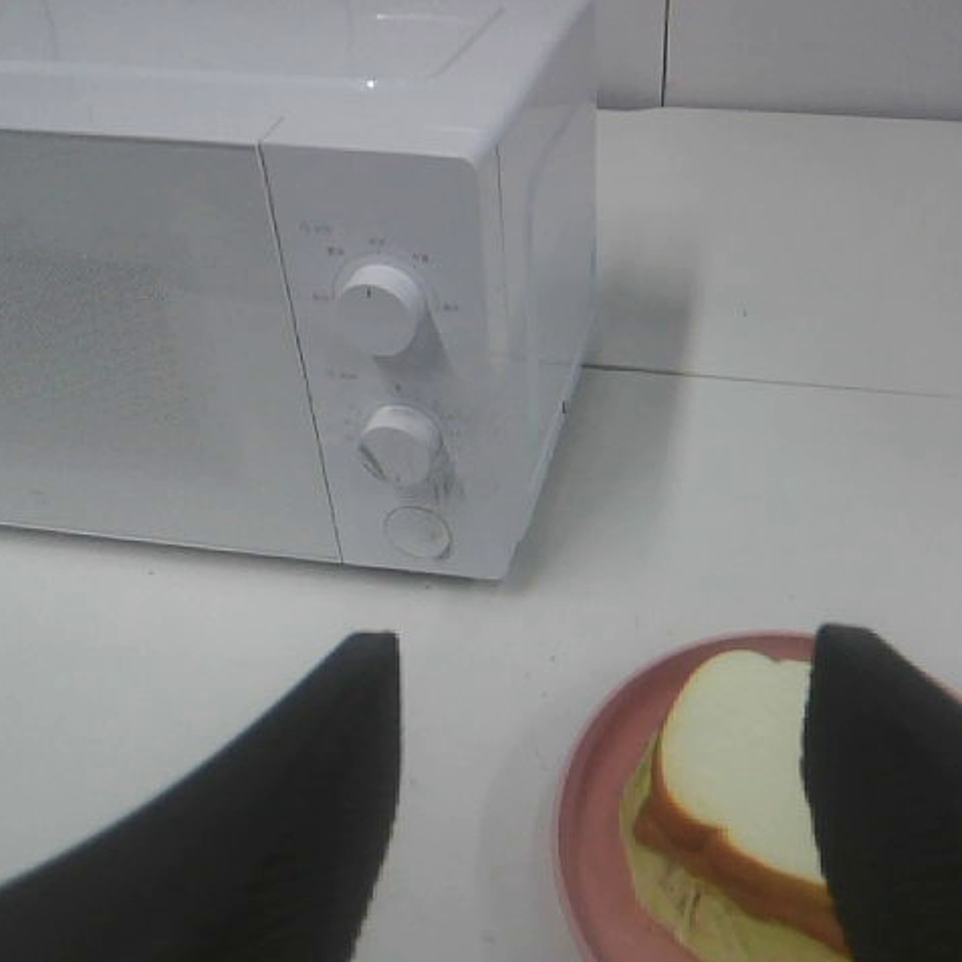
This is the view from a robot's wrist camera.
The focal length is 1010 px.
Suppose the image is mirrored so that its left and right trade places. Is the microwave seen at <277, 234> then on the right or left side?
Right.

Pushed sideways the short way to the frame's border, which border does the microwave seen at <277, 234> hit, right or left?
Left.

